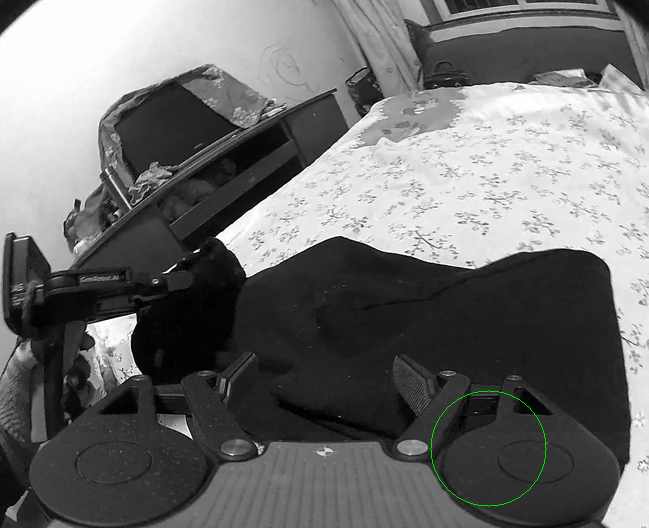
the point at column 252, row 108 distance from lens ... 124.1 centimetres.
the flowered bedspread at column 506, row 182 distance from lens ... 33.9 centimetres.
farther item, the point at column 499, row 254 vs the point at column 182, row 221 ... The point at column 182, row 221.
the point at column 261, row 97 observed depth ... 127.5 centimetres.
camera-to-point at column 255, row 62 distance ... 134.5 centimetres.
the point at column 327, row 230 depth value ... 43.2 centimetres.
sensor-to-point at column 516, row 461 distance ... 4.5 centimetres.
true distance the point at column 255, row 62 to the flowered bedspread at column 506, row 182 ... 165.6 centimetres.
